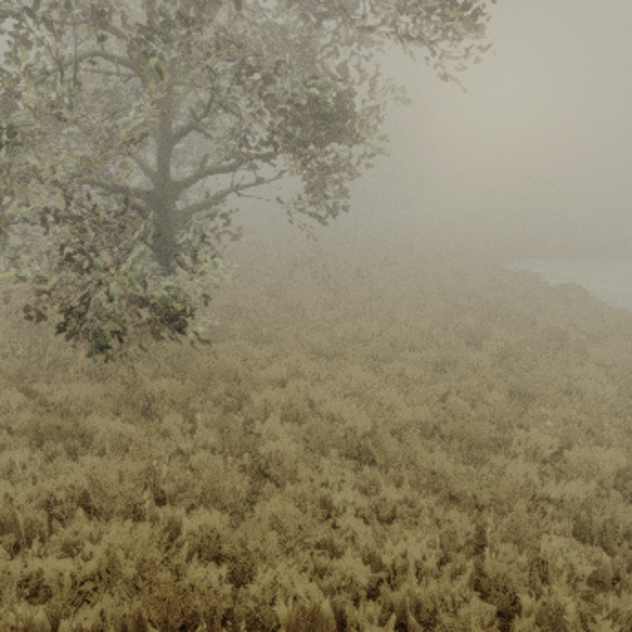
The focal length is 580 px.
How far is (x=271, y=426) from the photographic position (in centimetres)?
847

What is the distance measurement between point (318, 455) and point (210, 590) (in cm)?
304

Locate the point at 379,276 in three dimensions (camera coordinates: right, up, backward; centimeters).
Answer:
(251, 164, -2375)

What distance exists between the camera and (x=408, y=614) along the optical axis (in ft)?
18.5

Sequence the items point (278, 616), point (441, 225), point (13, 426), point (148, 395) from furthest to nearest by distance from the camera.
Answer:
1. point (441, 225)
2. point (148, 395)
3. point (13, 426)
4. point (278, 616)

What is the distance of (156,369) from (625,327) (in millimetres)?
13656

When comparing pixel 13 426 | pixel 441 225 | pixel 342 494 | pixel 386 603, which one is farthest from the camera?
pixel 441 225

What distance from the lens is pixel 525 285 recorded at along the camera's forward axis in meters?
25.8

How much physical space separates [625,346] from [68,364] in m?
13.8

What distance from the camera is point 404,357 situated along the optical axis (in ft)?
41.2

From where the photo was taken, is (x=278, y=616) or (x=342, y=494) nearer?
(x=278, y=616)

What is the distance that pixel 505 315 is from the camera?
18.8 metres

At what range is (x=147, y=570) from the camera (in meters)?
5.53

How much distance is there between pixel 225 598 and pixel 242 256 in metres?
20.2

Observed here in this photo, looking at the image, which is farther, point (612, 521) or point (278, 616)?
point (612, 521)

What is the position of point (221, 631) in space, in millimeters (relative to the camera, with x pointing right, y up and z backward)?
(-851, -2792, -5387)

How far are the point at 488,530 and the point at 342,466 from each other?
2.20 m

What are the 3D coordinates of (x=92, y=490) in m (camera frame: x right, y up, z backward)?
(-2.52, -1.94, -6.59)

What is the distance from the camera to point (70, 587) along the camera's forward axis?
5457 mm

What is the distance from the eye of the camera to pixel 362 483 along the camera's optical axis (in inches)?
303

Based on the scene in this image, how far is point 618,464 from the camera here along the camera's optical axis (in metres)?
8.58

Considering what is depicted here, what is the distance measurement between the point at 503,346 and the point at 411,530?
333 inches

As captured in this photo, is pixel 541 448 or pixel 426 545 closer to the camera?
pixel 426 545
